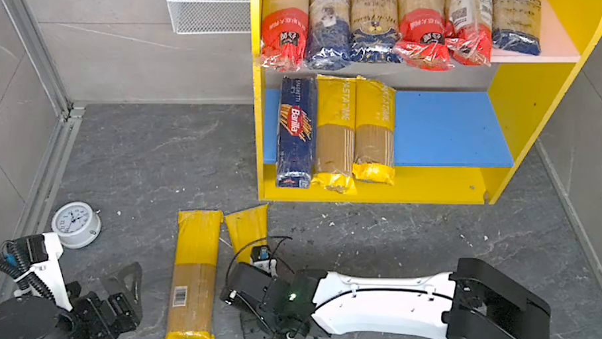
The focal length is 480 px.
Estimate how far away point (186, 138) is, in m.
1.162
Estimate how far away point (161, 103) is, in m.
1.249
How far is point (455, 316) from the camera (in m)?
0.474
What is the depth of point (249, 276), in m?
0.673
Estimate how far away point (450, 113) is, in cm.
101.6
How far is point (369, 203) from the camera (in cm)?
104.2
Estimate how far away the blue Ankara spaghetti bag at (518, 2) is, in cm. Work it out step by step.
Endpoints: (493, 2), (542, 2)
Real span ~ 7.9 cm
Span in the image = 542 - 493 = 49 px
Distance from the camera = focal length * real span / span in the image = 480 * 7.9 / 49 = 77.4 cm
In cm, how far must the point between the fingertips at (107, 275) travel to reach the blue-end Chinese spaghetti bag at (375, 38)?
49.6
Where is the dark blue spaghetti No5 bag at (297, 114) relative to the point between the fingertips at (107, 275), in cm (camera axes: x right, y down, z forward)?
26.6, -23.1, 32.9
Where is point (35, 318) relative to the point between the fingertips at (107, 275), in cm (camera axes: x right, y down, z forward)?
0.6, -1.7, -20.4
